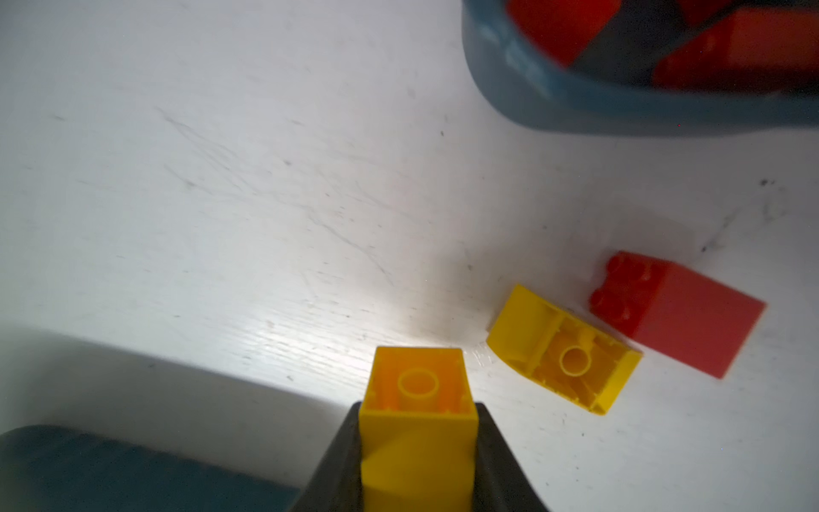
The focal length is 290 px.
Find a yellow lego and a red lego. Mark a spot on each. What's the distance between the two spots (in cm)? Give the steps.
Yellow lego: at (419, 425), depth ~ 7.3 cm
Red lego: at (679, 310), depth ~ 11.0 cm
Gap in the image plane ~ 10.2 cm
Depth gap = 11.0 - 7.3 = 3.7 cm
Distance = sqrt(gap in the image plane**2 + depth gap**2) = sqrt(10.2**2 + 3.7**2) = 10.9 cm
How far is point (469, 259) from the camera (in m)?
0.14
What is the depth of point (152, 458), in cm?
15.7
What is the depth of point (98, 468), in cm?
14.5
